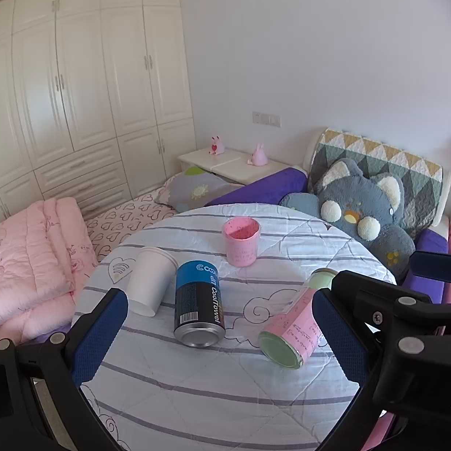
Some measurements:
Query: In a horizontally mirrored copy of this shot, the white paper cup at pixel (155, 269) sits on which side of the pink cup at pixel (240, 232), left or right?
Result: right
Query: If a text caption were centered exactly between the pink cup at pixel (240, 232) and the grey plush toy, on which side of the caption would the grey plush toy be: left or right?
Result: right
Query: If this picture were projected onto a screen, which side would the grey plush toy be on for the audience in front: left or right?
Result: right
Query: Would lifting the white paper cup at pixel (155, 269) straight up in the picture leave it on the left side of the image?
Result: yes
